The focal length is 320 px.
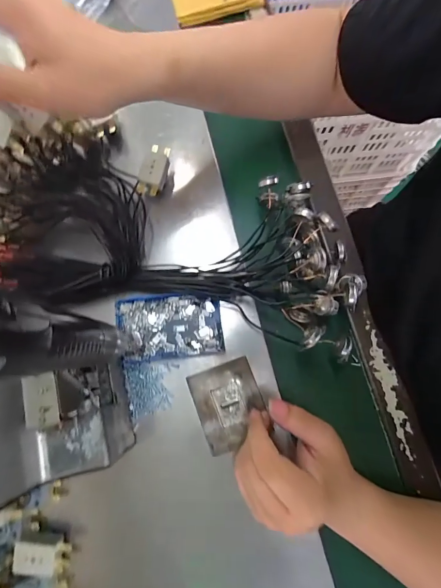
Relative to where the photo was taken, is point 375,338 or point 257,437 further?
point 375,338

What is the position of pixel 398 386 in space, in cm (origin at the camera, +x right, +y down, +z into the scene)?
(20.0, 10.4, 35.3)

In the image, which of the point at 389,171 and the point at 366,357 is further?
the point at 389,171

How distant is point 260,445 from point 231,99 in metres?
0.32

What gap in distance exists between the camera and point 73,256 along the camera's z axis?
1.126 feet

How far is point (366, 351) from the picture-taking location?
0.36m

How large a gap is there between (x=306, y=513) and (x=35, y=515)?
268mm

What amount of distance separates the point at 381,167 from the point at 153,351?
0.88m

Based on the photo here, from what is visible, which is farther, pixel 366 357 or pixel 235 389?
pixel 366 357

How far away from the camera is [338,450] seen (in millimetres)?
258

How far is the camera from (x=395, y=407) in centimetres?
35.0

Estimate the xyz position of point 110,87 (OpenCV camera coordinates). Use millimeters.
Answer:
(-85, -159, 243)

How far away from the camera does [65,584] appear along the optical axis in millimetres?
303

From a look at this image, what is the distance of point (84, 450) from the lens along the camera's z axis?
9.99 inches

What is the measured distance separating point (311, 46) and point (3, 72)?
264 millimetres

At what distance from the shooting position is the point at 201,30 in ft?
0.90

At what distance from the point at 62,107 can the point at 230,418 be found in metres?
0.30

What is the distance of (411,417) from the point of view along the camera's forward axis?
347mm

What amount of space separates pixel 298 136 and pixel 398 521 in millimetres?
443

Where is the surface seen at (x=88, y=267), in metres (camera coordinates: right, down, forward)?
(-0.141, -0.029, 0.337)

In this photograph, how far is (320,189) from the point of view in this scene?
0.42 metres

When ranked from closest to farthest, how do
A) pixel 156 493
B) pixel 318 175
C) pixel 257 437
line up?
pixel 257 437 → pixel 318 175 → pixel 156 493

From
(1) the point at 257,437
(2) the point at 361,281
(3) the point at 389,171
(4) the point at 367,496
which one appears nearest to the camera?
(1) the point at 257,437
